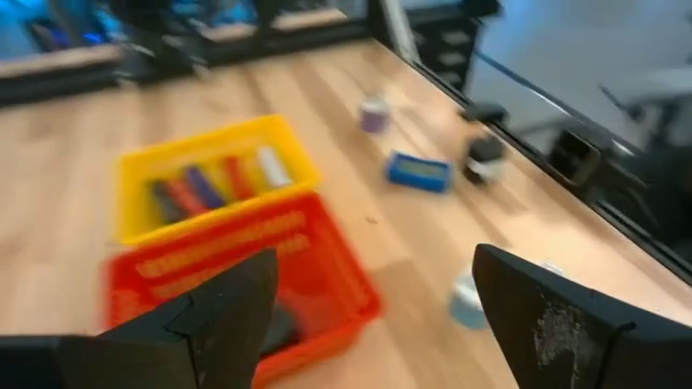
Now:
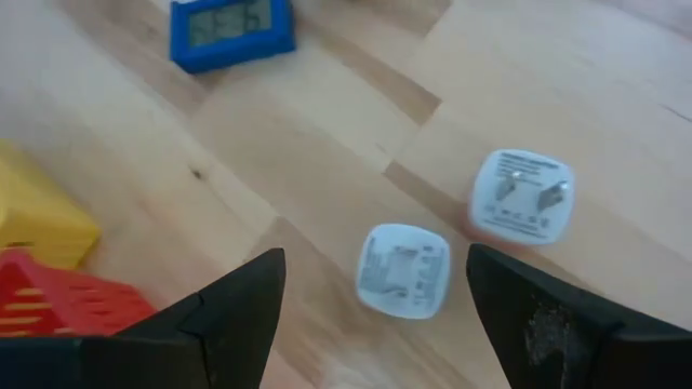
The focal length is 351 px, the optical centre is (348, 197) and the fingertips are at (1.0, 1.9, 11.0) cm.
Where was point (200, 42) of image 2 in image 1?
[403, 169]
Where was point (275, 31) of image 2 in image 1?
[440, 181]
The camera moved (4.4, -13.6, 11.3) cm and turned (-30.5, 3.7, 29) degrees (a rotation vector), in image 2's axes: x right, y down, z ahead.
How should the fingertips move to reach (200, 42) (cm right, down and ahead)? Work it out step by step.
Same point in image 1: (403, 169)
Lens distortion: small
With the camera's turn undone = (403, 169) rotated by (30.5, -3.7, -29) degrees = (311, -64)
Disparity in x = 311 - 200 = 111 px
Pixels from centre = 311 - 348 = -37 px
Depth = (focal length · move right - pixels from centre · move ahead) / disparity = (351 · 4.4 - (-37) · 11.3) / 111 = (1544.4 - (-418.1)) / 111 = 1962.5 / 111 = 17.7 cm
Right of the camera = (x - centre x) · depth / focal length = (200 - 348) · 17.7 / 351 = -7.5 cm
Down from the camera = (y - centre y) · depth / focal length = (42 - 197) · 17.7 / 351 = -7.8 cm
From the fingertips = (right, down, depth) - fingertips = (-7.5, -7.8, 17.7) - (1.0, 1.9, 11.0) = (-8.5, -9.7, 6.7) cm
Between the fingers? no
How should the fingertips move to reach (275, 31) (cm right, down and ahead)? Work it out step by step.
Same point in image 1: (440, 181)
Lens distortion: small
With the camera's turn undone = (440, 181) rotated by (30.5, -3.7, -29) degrees = (357, -72)
Disparity in y = -72 - 31 = -103 px
Pixels from centre = -72 - 197 = -269 px
Depth = (focal length · move down - pixels from centre · move ahead) / disparity = (351 · (-13.6) - (-269) · 11.3) / (-103) = (-4773.6 - (-3039.7)) / (-103) = -1733.9 / (-103) = 16.8 cm
Right of the camera = (x - centre x) · depth / focal length = (275 - 348) · 16.8 / 351 = -3.5 cm
Down from the camera = (y - centre y) · depth / focal length = (31 - 197) · 16.8 / 351 = -7.9 cm
From the fingertips = (right, down, depth) - fingertips = (-3.5, -7.9, 16.8) - (1.0, 1.9, 11.0) = (-4.5, -9.8, 5.8) cm
Between the fingers? no
